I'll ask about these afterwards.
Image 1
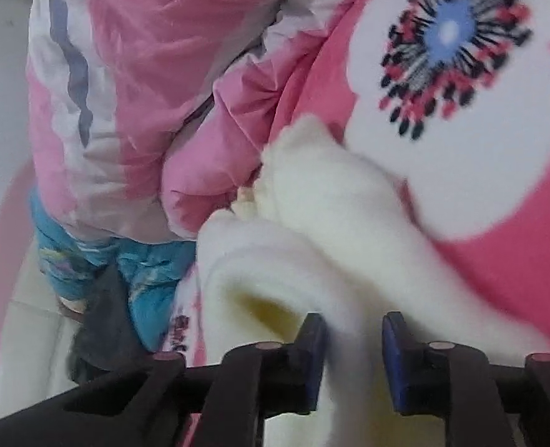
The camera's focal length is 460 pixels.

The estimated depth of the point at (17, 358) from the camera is 1225 millimetres.
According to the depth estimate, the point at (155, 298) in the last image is 758 millimetres from the camera.
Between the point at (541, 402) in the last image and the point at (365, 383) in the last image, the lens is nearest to the point at (541, 402) in the last image.
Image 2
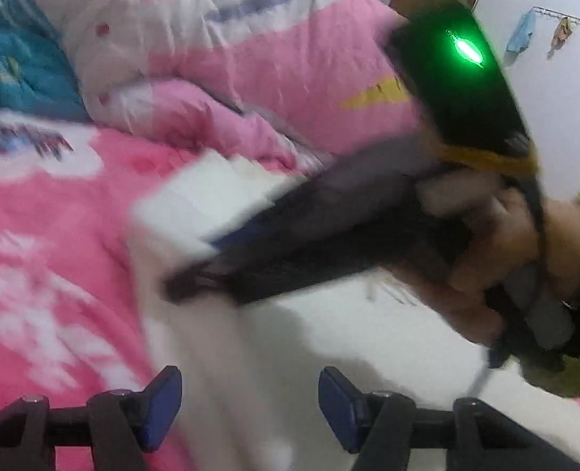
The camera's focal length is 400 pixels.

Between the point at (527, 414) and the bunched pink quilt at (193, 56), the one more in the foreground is the point at (527, 414).
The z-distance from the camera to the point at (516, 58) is 1653 millimetres.
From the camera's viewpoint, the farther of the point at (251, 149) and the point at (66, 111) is the point at (251, 149).
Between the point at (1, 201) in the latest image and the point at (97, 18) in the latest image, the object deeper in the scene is the point at (97, 18) in the latest image.
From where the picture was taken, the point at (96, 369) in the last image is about 157 millimetres away.
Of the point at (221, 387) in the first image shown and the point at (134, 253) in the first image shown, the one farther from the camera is the point at (134, 253) in the first image shown.
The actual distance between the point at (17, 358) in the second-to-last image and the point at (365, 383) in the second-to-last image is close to 1412 millimetres.
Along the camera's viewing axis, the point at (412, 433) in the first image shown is 134 millimetres out.
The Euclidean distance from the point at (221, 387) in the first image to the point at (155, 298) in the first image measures 709 millimetres.
